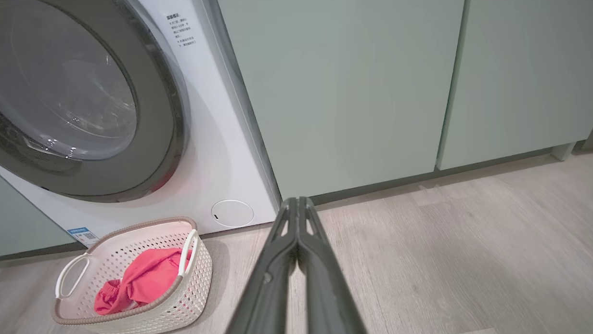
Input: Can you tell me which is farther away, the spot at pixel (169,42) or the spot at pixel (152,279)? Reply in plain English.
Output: The spot at pixel (152,279) is farther.
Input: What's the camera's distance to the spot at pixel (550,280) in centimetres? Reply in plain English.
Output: 42.9 centimeters, roughly.
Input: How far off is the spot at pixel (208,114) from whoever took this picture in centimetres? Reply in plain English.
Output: Somewhere near 48.2 centimeters.
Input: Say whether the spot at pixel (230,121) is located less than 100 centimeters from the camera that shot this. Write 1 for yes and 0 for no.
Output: 1
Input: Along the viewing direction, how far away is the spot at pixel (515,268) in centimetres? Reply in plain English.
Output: 46.5 centimeters from the camera.
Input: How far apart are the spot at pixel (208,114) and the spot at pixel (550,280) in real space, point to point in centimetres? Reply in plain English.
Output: It's about 76.8 centimeters.
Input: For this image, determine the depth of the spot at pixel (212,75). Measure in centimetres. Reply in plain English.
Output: 44.2 centimeters, roughly.
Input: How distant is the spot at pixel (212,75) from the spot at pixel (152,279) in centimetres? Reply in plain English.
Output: approx 45.8 centimeters
